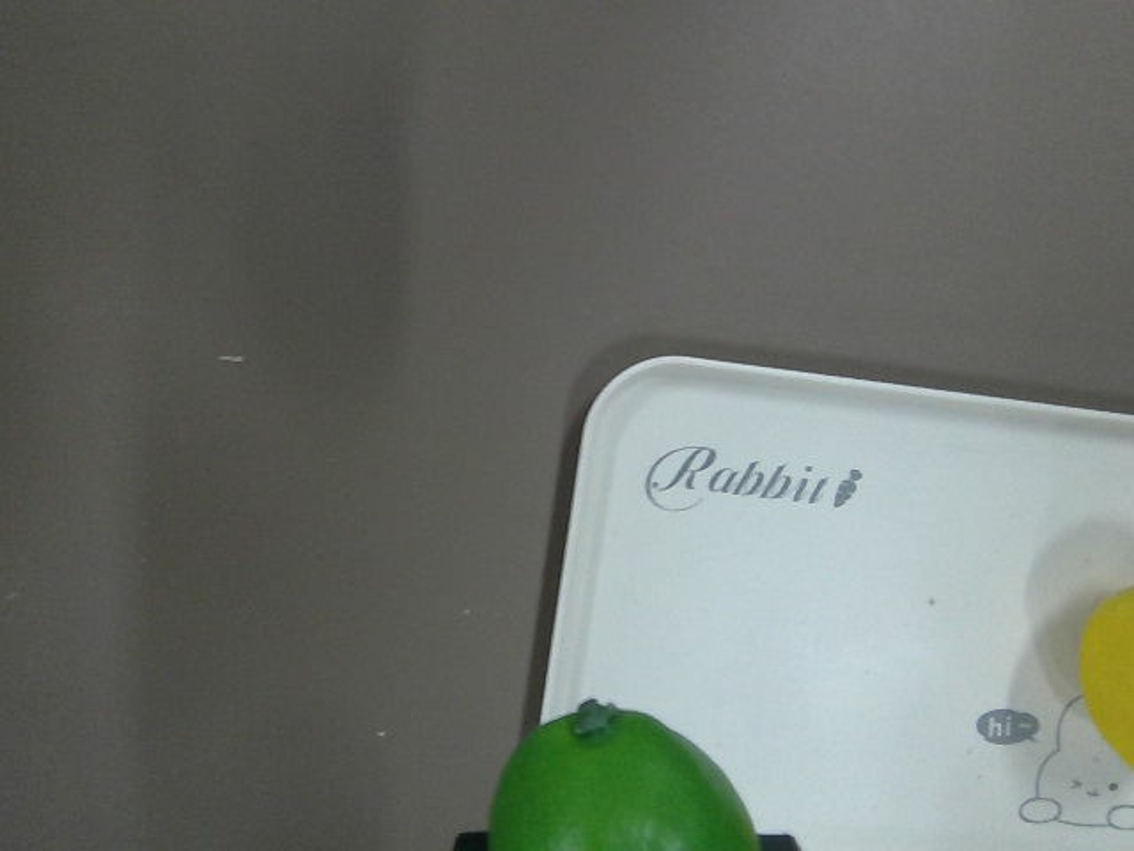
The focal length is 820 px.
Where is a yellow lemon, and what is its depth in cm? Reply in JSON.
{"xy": [1111, 718], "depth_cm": 32.3}
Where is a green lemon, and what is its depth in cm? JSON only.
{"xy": [605, 779], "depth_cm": 14.0}
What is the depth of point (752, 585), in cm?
34.0
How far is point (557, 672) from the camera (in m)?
0.339
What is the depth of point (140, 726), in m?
0.335
